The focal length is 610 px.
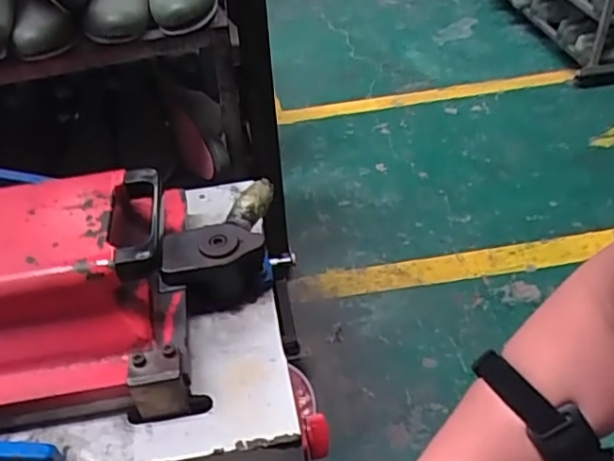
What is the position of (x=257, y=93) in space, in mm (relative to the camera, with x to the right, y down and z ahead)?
(-111, -306, 1340)

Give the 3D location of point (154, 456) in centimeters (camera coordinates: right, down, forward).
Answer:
(-13.8, 20.3, 56.0)

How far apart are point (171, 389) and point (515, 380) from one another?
0.31 metres

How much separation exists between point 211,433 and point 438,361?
3.937 ft

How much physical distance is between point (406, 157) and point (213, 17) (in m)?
1.68

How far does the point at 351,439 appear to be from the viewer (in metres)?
1.51

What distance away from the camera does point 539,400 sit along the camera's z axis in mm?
409

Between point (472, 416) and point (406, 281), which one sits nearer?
point (472, 416)

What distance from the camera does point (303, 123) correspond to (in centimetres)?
272.8

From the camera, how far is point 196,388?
60.9 centimetres

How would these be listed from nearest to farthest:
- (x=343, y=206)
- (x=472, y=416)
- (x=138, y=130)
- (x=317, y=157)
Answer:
(x=472, y=416), (x=138, y=130), (x=343, y=206), (x=317, y=157)

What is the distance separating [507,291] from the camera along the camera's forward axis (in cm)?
186.0

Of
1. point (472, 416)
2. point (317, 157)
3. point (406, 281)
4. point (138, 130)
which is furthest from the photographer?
point (317, 157)

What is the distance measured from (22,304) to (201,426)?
8.00 inches

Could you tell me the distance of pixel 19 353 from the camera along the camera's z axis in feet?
1.90

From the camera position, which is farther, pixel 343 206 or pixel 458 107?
pixel 458 107

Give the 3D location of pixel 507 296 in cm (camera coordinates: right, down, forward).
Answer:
(58.6, 19.0, 184.5)

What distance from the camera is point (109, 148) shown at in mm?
1220

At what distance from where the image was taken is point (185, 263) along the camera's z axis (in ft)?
2.13

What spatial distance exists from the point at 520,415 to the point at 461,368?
1.31m

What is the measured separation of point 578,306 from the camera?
0.42m

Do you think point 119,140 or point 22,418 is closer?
point 22,418

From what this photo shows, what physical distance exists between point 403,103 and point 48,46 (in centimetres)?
221.3
